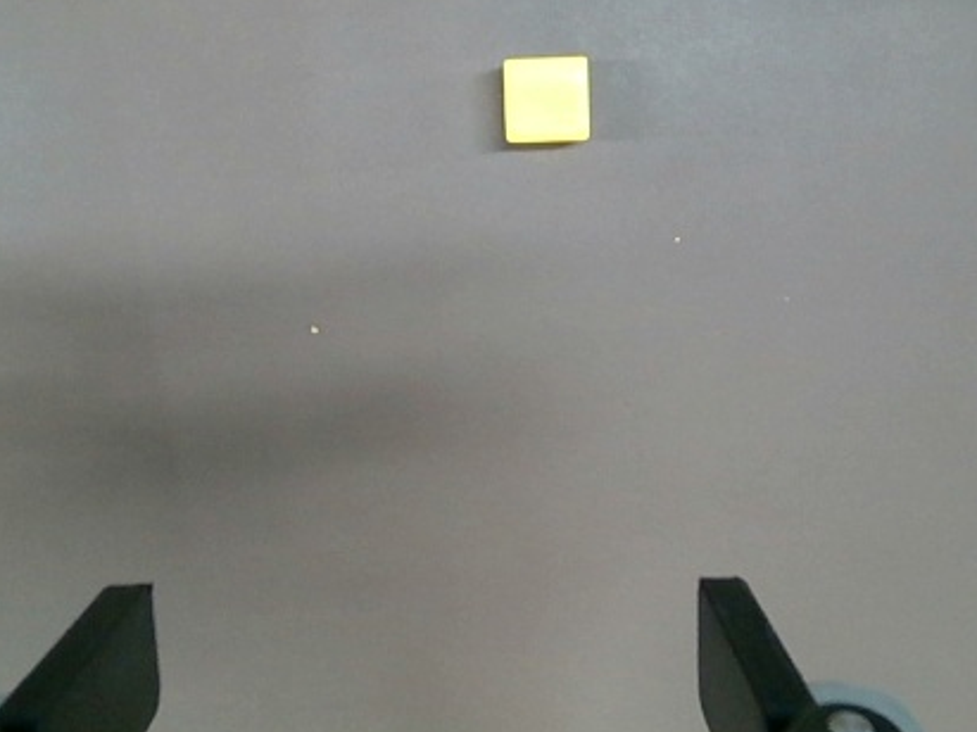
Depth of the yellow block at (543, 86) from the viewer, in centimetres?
Approximately 54.5 cm.
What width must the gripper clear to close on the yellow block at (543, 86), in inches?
Around 1.9 in, I'd say.
